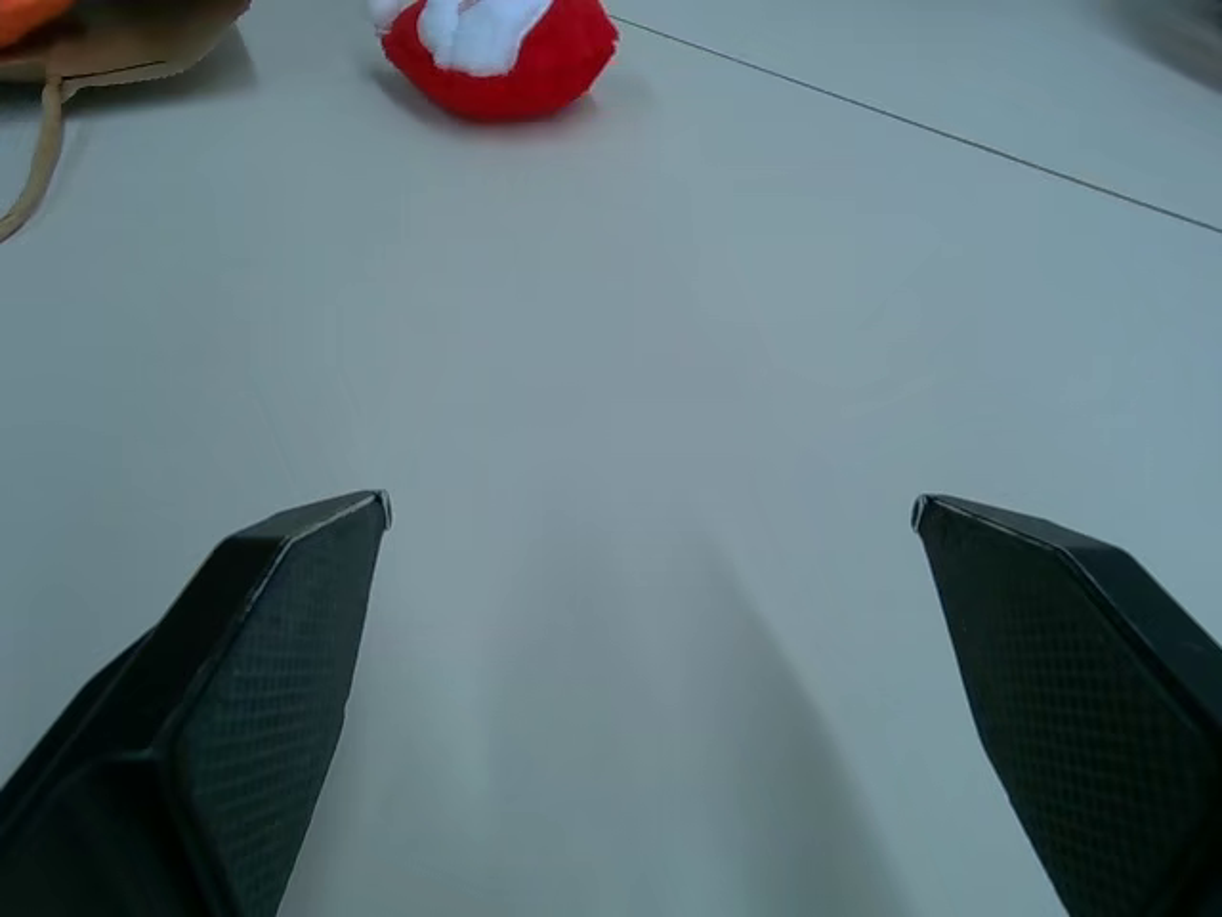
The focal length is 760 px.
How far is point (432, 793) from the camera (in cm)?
11.1
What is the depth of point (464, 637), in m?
0.128
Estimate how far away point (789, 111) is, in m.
0.279
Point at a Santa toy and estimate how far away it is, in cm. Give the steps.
Location: (489, 58)
Edges: (392, 61), (608, 61)
Size in pixels = 608 - 392 = 216 px
True size ≈ 6.8 cm
Distance from the camera = focal length * true size / size in pixels = 760 * 6.8 / 216 = 23.9 cm
